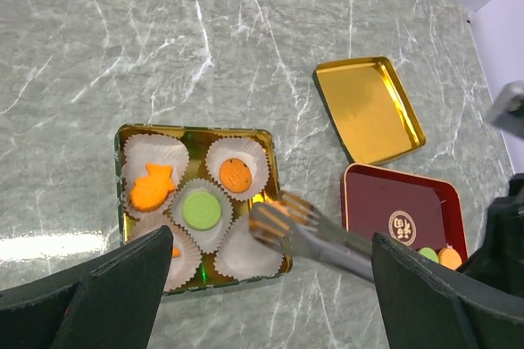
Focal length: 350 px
### How far is the orange swirl cookie at 235,176 from me, looking through this camera?
Options: 0.209 metres | 0.297 metres | 0.422 metres
0.422 metres

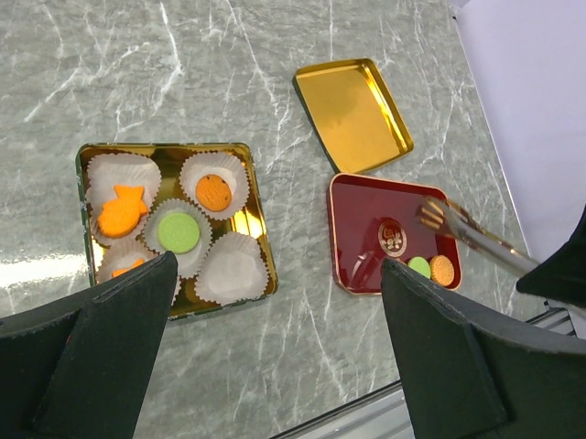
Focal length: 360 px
### How far is the orange swirl cookie at 212,191 from me, looking through this camera?
Options: 0.620 metres | 0.406 metres
0.406 metres

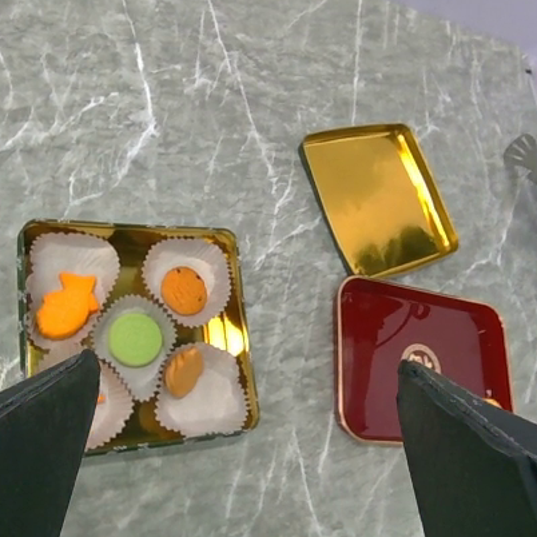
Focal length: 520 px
### How far is the red tray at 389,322 from me, looking through this camera?
Options: 0.563 metres | 0.882 metres
0.563 metres

